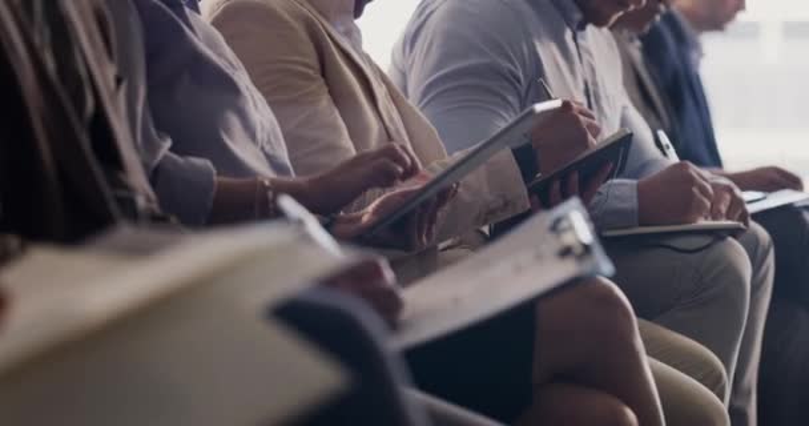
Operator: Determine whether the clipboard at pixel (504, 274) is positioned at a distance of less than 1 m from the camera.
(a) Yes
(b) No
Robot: (b)
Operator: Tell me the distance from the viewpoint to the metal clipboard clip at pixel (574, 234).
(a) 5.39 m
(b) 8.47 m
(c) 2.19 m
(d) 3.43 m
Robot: (c)
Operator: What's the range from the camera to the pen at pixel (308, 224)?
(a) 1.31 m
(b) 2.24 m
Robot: (b)
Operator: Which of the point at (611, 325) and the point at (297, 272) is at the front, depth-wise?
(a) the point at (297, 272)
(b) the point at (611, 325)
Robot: (a)
